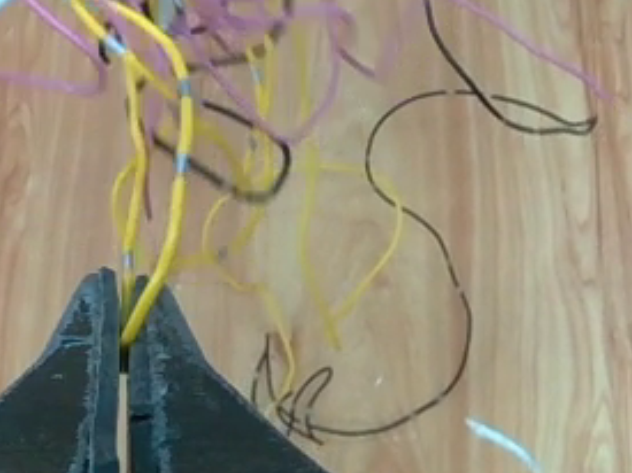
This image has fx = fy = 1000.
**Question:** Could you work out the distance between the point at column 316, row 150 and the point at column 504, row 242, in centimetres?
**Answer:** 9.8 centimetres

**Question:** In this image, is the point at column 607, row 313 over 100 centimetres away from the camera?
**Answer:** no

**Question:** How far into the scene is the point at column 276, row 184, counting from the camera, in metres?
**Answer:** 0.481 metres

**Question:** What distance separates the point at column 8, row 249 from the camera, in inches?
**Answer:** 20.4 inches

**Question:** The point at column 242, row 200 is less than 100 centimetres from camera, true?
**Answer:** yes

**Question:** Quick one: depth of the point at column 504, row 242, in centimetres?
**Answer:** 45.2 centimetres

